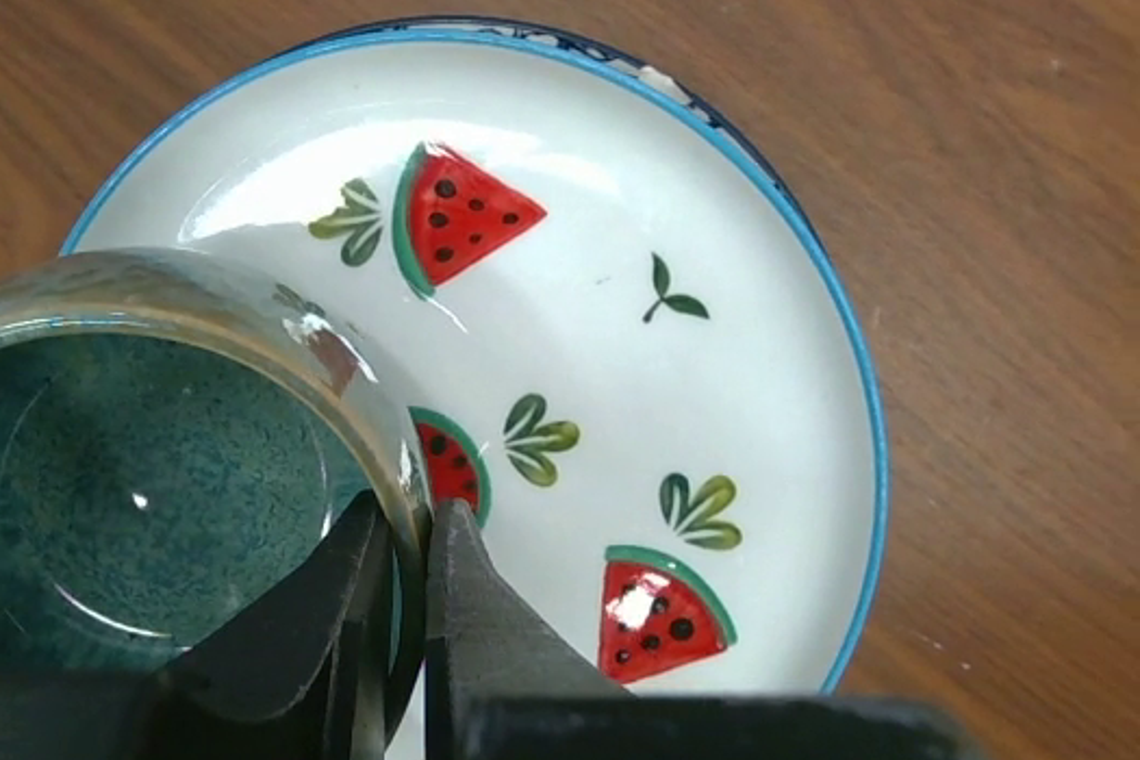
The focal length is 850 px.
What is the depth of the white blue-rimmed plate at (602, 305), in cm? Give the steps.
Actual size ≈ 17.8 cm
Edges: (250, 70), (878, 561)
Apparent size = sqrt((878 - 250)^2 + (561 - 70)^2) = 797 px
Distance = focal length * actual size / apparent size = 850 * 17.8 / 797 = 19.0 cm
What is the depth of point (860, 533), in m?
0.184
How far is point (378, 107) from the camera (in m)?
0.197
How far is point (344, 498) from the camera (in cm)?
16.4
